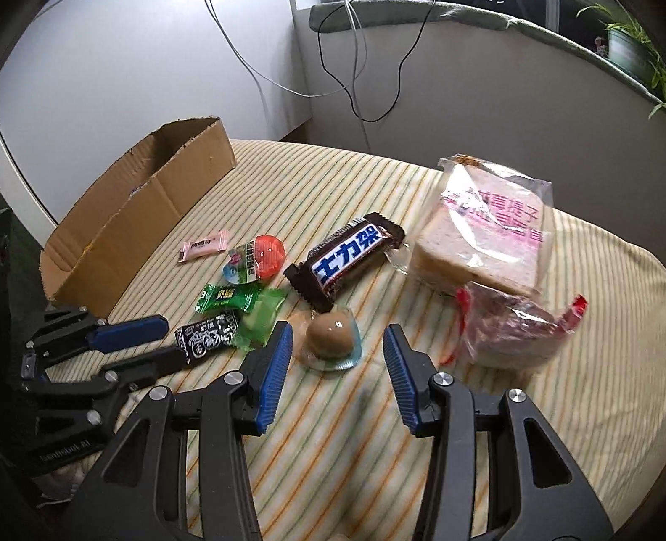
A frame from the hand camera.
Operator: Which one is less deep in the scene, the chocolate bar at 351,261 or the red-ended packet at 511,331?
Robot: The red-ended packet
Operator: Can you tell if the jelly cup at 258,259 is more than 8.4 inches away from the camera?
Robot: No
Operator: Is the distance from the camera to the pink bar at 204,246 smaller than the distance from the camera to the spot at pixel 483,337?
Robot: No
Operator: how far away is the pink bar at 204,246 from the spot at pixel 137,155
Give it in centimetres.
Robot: 24.3 centimetres
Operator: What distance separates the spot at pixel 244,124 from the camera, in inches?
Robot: 18.0 inches
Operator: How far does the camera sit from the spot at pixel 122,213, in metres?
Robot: 0.161 metres
